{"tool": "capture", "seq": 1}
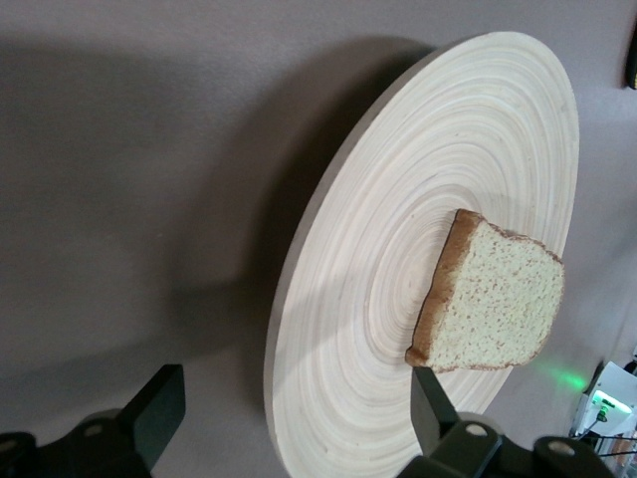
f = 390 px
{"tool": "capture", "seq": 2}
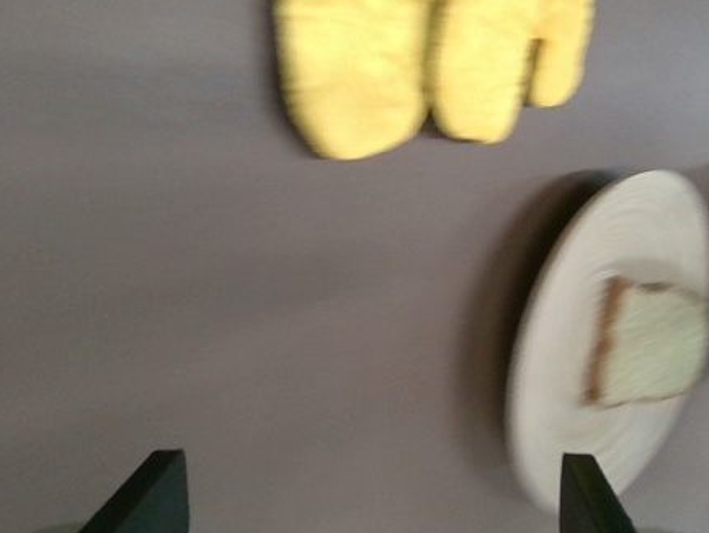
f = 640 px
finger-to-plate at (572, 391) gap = 0.408 meters.
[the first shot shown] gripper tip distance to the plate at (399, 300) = 0.117 meters.
